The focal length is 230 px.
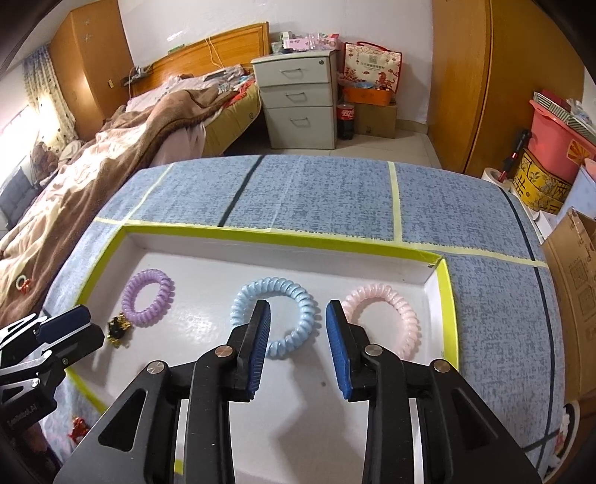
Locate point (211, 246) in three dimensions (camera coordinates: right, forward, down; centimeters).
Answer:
(-6.5, 16.6, -0.3)

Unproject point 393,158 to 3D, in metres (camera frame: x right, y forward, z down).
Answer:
(0.542, 1.120, -0.513)

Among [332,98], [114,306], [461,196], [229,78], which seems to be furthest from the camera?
[229,78]

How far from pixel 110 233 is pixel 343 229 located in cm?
28.2

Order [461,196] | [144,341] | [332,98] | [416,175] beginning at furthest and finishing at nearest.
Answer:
[332,98] > [416,175] > [461,196] > [144,341]

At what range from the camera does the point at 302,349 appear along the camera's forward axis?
0.13m

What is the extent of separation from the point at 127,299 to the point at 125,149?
851mm

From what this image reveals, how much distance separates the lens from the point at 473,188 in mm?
193

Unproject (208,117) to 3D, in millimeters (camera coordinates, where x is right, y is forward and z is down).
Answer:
(-367, 794, -558)

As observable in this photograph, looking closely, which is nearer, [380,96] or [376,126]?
[380,96]

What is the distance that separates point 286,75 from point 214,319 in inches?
45.86

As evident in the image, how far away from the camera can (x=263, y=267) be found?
0.17 m

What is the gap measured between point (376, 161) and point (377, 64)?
1244 millimetres

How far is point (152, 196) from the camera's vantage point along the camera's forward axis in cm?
25.9

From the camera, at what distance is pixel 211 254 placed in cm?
17.2

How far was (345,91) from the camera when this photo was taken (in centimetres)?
107.8

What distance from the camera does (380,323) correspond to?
0.13 metres

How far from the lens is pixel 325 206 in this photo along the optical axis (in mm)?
198

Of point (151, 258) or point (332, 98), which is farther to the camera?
point (332, 98)

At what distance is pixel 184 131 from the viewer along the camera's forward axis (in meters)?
0.65

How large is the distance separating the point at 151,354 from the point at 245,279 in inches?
3.72

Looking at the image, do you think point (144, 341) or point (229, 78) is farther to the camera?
point (229, 78)

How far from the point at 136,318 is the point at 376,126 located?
1488 mm
